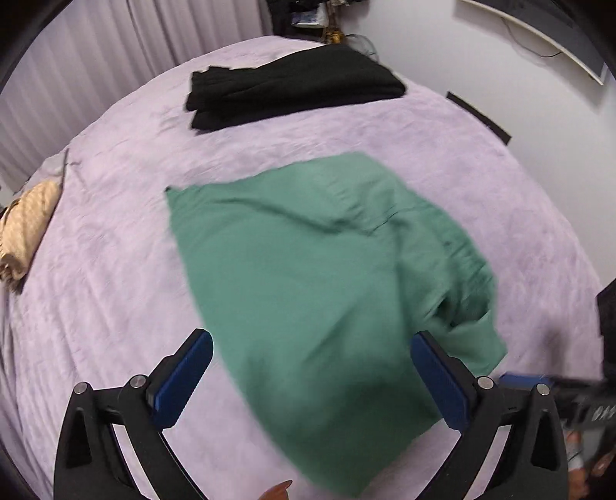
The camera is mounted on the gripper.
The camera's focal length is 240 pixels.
**Question:** Distance from camera: which is greater, the spot at pixel (452, 364) or the spot at pixel (189, 307)?
**Answer:** the spot at pixel (189, 307)

**Question:** What's the camera's distance to the spot at pixel (193, 322)?
**Answer:** 23.3 cm

**Question:** what's the real distance the spot at pixel (189, 307) to the spot at pixel (420, 92)
**Answer:** 54.7 cm

**Question:** Which is closer to where the photo was taken from, the spot at pixel (420, 92) or the spot at pixel (443, 362)?
**Answer:** the spot at pixel (443, 362)

**Question:** Could you estimate how far the spot at pixel (469, 127) is from the camera?
**Answer:** 29.5 cm

**Question:** How far away does the spot at pixel (422, 94) sit from the point where this was shot?
**Answer:** 35.0 cm

